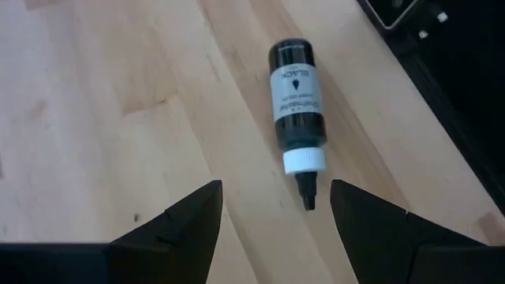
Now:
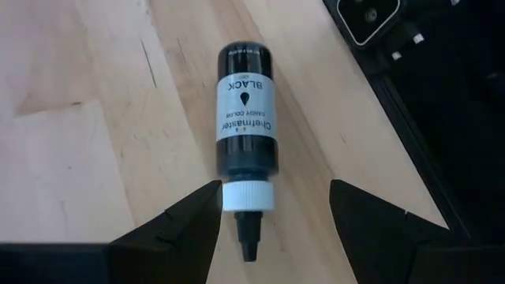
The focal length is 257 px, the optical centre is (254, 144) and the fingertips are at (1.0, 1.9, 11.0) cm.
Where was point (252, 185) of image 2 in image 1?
[306, 151]
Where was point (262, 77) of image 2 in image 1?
[307, 66]
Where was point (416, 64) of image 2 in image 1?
[443, 40]
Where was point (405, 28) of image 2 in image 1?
[429, 9]
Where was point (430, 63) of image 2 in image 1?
[457, 37]
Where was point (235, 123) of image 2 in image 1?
[291, 104]
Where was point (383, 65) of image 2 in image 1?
[412, 44]
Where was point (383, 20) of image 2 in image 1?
[408, 4]
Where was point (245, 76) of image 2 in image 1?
[293, 67]
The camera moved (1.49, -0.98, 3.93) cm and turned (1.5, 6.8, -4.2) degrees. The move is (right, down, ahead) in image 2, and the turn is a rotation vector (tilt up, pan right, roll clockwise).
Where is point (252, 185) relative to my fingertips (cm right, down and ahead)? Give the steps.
Match in image 1: (306, 151)
Lens distortion: small
Without the rotation = (306, 151) rotated by (-1.5, -6.8, 4.2) degrees = (274, 160)
Disparity in y = 160 - 185 = -25 px
Pixels from centre = 160 - 144 = 16 px
Depth = (focal length × move down - pixels from centre × move ahead) / disparity = (257 × (-0.98) - 16 × 3.93) / (-25) = (-251.86 - 62.88) / (-25) = -314.74 / (-25) = 12.6 cm
Right of the camera = (x - centre x) × depth / focal length = (252 - 254) × 12.6 / 257 = -0.1 cm
Down from the camera = (y - centre y) × depth / focal length = (185 - 144) × 12.6 / 257 = 2.0 cm
Offset = (right, down, depth) - fingertips = (-0.1, 2.0, 12.6) - (1.0, 1.9, 11.0) = (-1.1, 0.1, 1.6) cm
Between the fingers? no
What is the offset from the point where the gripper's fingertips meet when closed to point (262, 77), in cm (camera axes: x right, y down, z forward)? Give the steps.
Match in image 1: (307, 66)
Lens distortion: small
Without the rotation = (307, 66) rotated by (-1.5, -6.8, 4.2) degrees = (281, 78)
Disparity in x = 281 - 262 = 19 px
Pixels from centre = 281 - 254 = 27 px
Depth = (focal length × move right - pixels from centre × move ahead) / disparity = (257 × 1.49 - 27 × 3.93) / 19 = (382.93 - 106.11) / 19 = 276.82 / 19 = 14.6 cm
Right of the camera = (x - centre x) × depth / focal length = (262 - 254) × 14.6 / 257 = 0.5 cm
Down from the camera = (y - centre y) × depth / focal length = (77 - 144) × 14.6 / 257 = -3.8 cm
Offset = (right, down, depth) - fingertips = (0.5, -3.8, 14.6) - (1.0, 1.9, 11.0) = (-0.5, -5.7, 3.6) cm
Between the fingers? no
